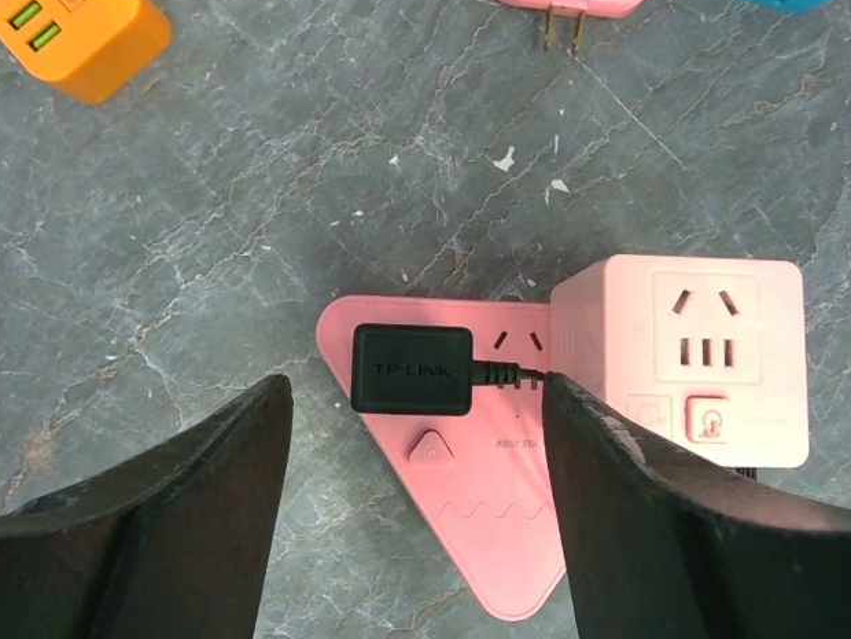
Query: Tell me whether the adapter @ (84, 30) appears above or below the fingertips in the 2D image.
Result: In the 2D image, the adapter @ (84, 30) is above the fingertips.
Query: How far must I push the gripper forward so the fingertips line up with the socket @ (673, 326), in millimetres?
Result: 21 millimetres or so.
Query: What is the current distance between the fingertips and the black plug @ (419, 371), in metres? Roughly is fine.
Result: 0.02 metres from the fingertips.
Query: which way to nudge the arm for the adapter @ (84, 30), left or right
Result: Should be left.
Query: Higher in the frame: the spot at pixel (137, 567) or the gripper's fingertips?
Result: In the frame, the gripper's fingertips appear higher than the spot at pixel (137, 567).
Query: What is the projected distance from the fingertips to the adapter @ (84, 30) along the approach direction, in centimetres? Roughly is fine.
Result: About 13 centimetres along the axis.
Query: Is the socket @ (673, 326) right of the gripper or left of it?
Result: Right for the socket @ (673, 326).
